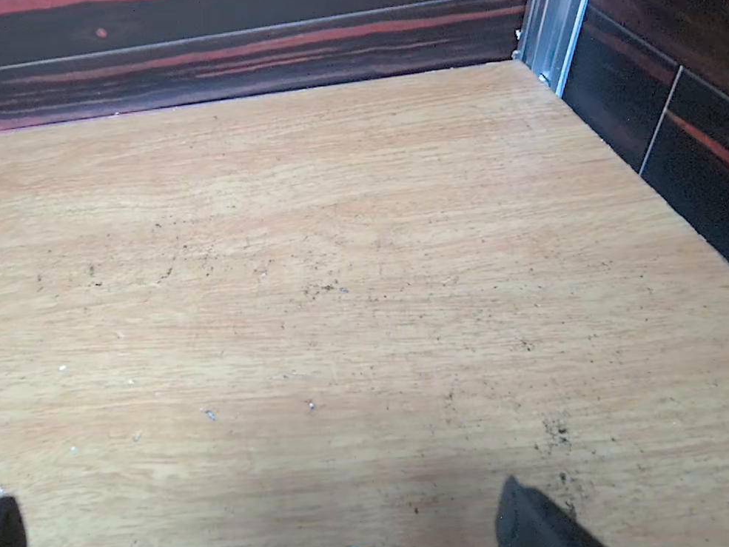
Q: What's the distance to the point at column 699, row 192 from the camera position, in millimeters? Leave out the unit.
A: 372
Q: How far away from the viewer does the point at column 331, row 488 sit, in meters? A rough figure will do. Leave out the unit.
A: 0.19
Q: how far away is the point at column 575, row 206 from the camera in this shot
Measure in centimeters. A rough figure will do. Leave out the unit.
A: 32
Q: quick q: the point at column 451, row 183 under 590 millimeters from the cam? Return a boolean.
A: True
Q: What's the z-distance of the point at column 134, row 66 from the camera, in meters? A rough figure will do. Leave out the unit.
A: 0.40
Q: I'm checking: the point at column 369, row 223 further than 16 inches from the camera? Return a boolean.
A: False
